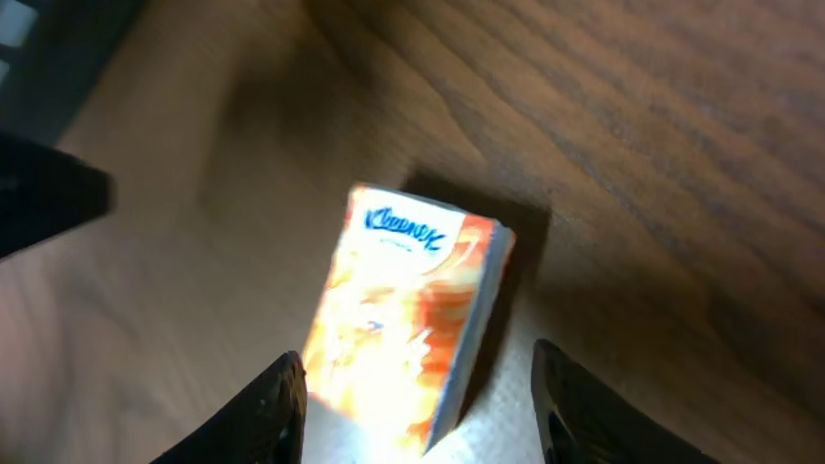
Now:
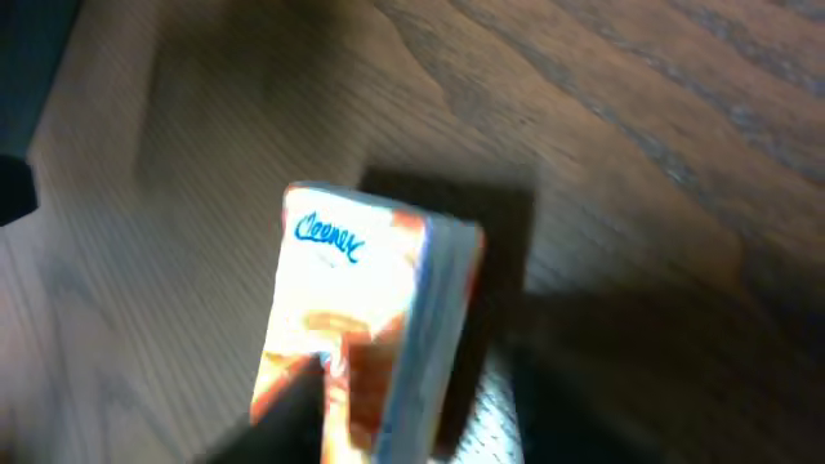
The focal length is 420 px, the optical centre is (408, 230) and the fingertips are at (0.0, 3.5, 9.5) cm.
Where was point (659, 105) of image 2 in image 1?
[654, 190]
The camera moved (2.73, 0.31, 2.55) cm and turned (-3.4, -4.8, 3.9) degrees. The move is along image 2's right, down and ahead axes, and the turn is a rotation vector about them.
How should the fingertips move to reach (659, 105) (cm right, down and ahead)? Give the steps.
Match in image 1: (654, 190)
Lens distortion: small
Corrected for the turn = (654, 190) rotated by (3.4, 4.8, -3.9) degrees = (702, 143)
Shift in x = 702 - 659 = 43 px
Pixels from centre = 702 - 408 = 294 px
Depth = (focal length × move right - pixels from centre × move ahead) / shift = (420 × 2.73 - 294 × 2.55) / 43 = (1146.6 - 749.7) / 43 = 396.9 / 43 = 9.2 cm
Right of the camera = (x - centre x) × depth / focal length = (659 - 408) × 9.2 / 420 = 5.5 cm
Down from the camera = (y - centre y) × depth / focal length = (105 - 230) × 9.2 / 420 = -2.7 cm
Offset = (right, down, depth) - fingertips = (5.5, -2.7, 9.2) - (0.0, 3.5, 9.5) = (5.5, -6.2, -0.3) cm
Would closing now pinch that exact spot? no
